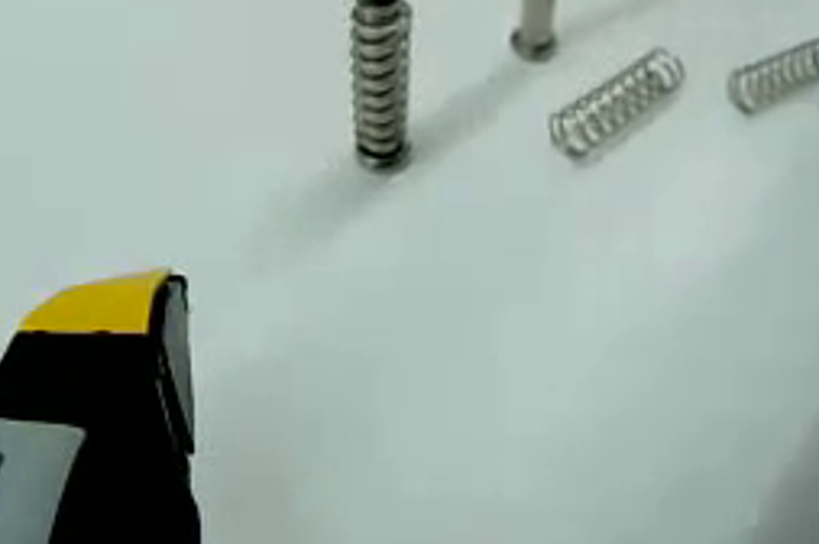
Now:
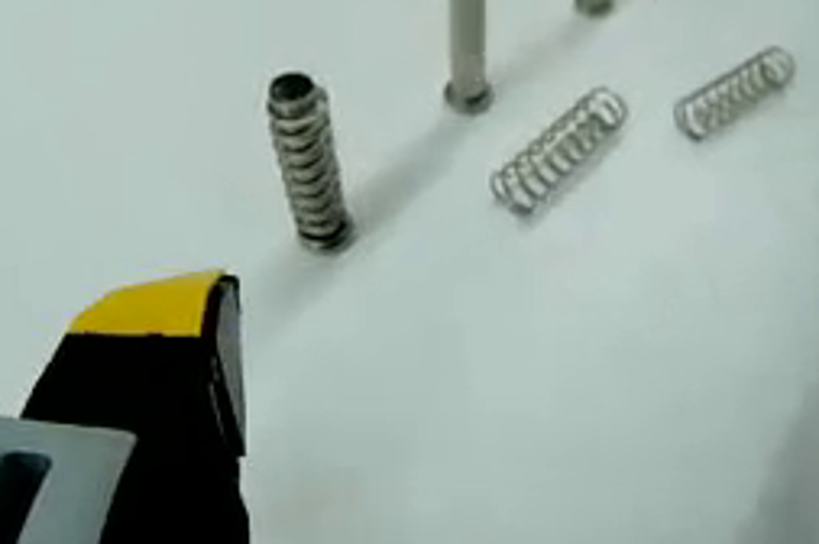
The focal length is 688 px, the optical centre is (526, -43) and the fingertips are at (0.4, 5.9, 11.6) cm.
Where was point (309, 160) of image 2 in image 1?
[383, 71]
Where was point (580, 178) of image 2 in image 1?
[633, 132]
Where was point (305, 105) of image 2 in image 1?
[390, 14]
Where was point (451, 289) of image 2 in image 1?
[500, 225]
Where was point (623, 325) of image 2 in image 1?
[664, 276]
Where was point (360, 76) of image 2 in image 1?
[429, 15]
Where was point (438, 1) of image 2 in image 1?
out of view
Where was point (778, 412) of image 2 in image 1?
[812, 390]
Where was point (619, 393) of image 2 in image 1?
[656, 342]
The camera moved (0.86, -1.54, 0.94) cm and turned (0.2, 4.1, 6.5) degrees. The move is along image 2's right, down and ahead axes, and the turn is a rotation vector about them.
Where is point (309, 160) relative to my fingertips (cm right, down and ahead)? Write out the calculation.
Match in image 1: (383, 71)
Lens distortion: too large to triangulate
Depth: about 16.1 cm
Right of the camera: about -5.4 cm
Down from the camera: about 5.1 cm
Offset = (right, down, depth) - fingertips = (-5.4, 5.1, 16.1) - (0.4, 5.9, 11.6) = (-5.8, -0.8, 4.5) cm
Between the fingers? no
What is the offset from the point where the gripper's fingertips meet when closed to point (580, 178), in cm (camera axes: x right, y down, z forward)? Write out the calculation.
Match in image 1: (633, 132)
Lens distortion: small
Without the rotation = (633, 132) rotated by (-0.2, -4.1, -6.5) degrees = (602, 123)
Disparity in y = 123 - 178 = -55 px
Pixels from centre = 123 - (-43) = 166 px
Depth = (focal length * move down - pixels from centre * move ahead) / disparity = (688 * (-1.54) - 166 * 0.94) / (-55) = (-1059.52 - 156.04) / (-55) = -1215.56 / (-55) = 22.1 cm
Right of the camera: about 1.8 cm
Down from the camera: about 7.4 cm
Offset = (right, down, depth) - fingertips = (1.8, 7.4, 22.1) - (0.4, 5.9, 11.6) = (1.4, 1.5, 10.5) cm
Between the fingers? no
